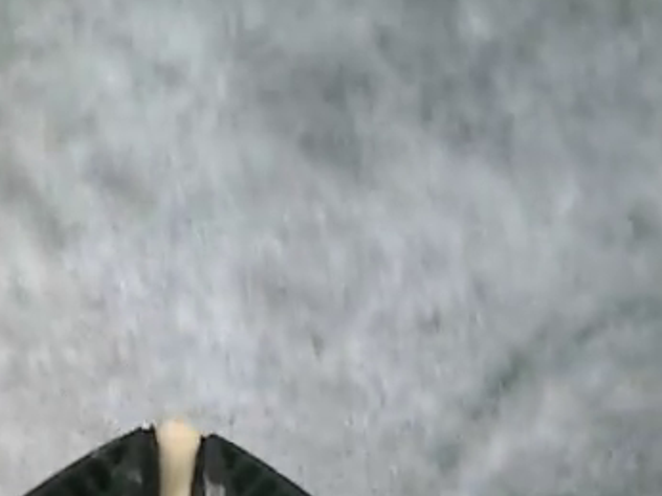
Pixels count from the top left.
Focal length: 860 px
> What depth does the camera see the spot at pixel (x=636, y=303) at? No need to be exact.
That's 7 in.
> Could you estimate how far the spot at pixel (x=511, y=194) is from the camera? No need to be exact.
7 in, roughly.
> Camera distance of the spot at pixel (x=628, y=8)? No need to be exact.
The depth is 6 in.
> How far from the camera would you say the spot at pixel (x=609, y=265) is? No need to be exact.
Roughly 7 in from the viewpoint.
> Tell me the distance between the camera and the spot at pixel (x=312, y=475). No need to be exact.
Looks like 7 in.
> What's the camera's distance to the spot at pixel (x=330, y=73)? No need to be exact.
Somewhere near 6 in.
> From this vantage point, how far off is the spot at pixel (x=517, y=251)? No need to be exact.
It's roughly 7 in from the lens.
> For the log: distance between the spot at pixel (x=517, y=251) and the spot at pixel (x=312, y=475)? No need to be exact.
About 3 in.
